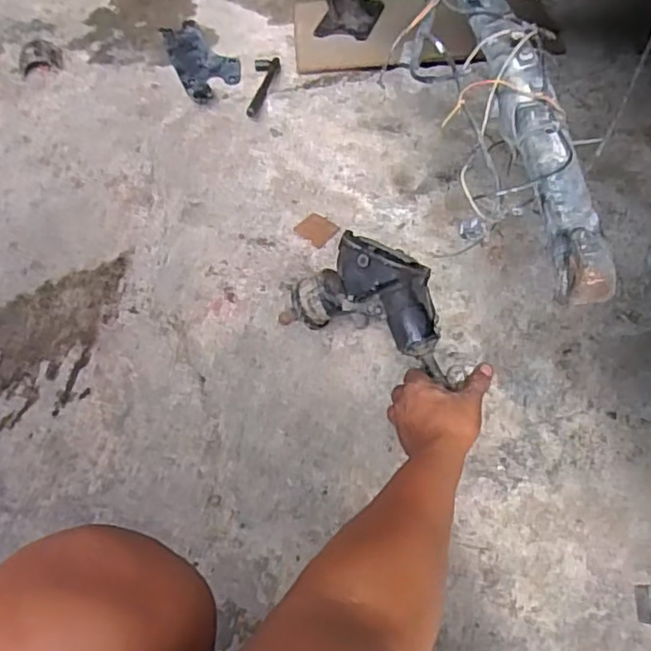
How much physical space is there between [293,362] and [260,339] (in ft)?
0.175

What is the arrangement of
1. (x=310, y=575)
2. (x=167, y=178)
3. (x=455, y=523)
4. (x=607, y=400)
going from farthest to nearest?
(x=167, y=178) > (x=607, y=400) > (x=455, y=523) > (x=310, y=575)

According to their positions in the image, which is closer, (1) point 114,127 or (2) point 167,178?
(2) point 167,178

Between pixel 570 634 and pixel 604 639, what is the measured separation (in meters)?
0.032

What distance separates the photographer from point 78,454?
29.06 inches

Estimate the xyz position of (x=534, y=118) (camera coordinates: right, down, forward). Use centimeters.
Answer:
(18.3, -18.1, 52.9)

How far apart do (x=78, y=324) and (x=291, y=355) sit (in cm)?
31.5

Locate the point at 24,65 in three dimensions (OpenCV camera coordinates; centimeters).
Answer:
(-58.4, -50.5, 117.0)

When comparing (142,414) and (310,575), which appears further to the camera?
(142,414)

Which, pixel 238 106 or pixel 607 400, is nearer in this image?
pixel 607 400

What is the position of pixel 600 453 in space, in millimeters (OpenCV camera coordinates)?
(323, 150, 707)

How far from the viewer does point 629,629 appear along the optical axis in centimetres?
59.9

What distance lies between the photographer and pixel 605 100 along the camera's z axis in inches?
41.68

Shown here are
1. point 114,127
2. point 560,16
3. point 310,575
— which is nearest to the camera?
point 310,575

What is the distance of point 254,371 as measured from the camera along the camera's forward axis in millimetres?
757

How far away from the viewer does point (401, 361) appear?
2.467ft

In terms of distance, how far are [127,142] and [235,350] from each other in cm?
50.1

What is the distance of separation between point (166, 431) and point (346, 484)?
0.236 meters

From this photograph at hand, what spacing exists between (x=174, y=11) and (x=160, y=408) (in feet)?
3.099

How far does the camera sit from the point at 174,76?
116.1 centimetres

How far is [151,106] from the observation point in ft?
3.643

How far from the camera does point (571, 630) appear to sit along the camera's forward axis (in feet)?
1.969

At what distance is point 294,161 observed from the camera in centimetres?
97.0
